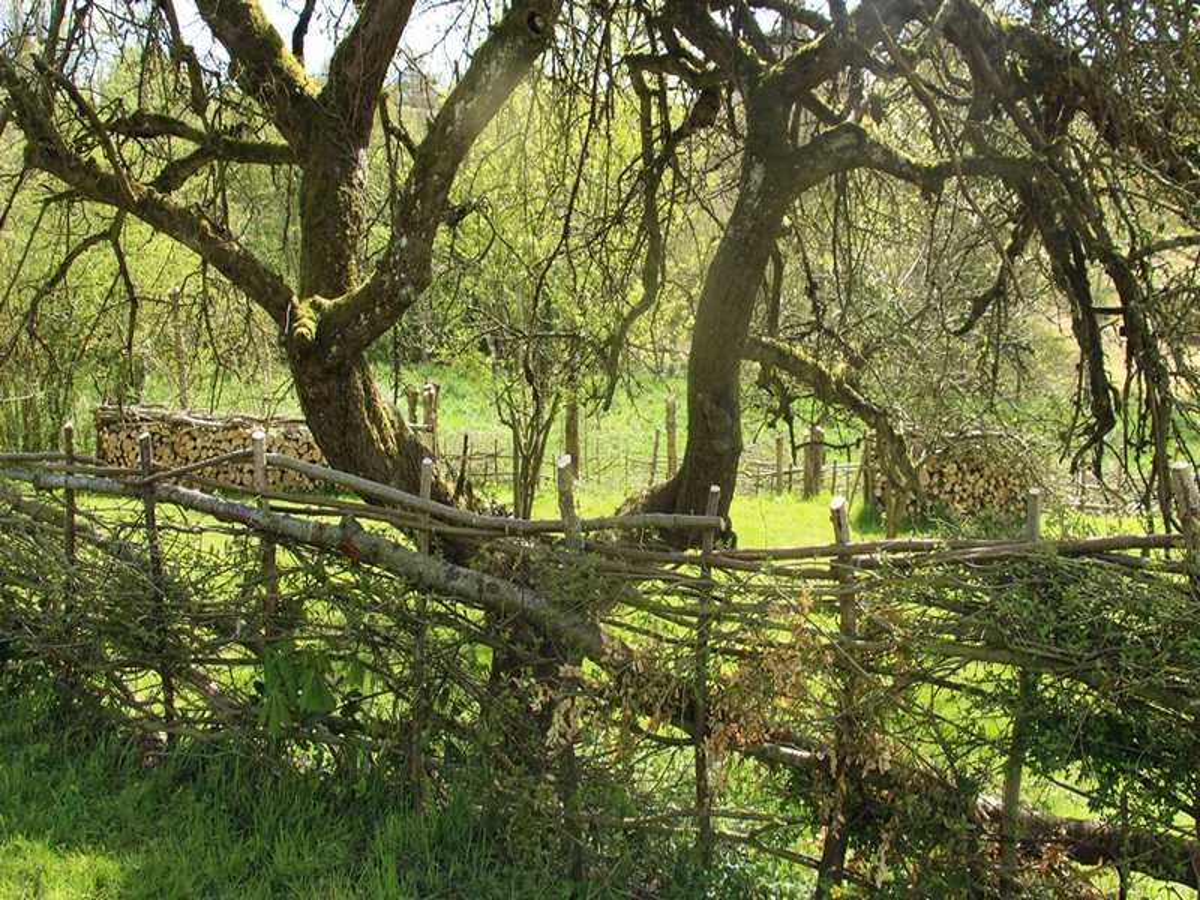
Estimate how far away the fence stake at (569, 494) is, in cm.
324.0
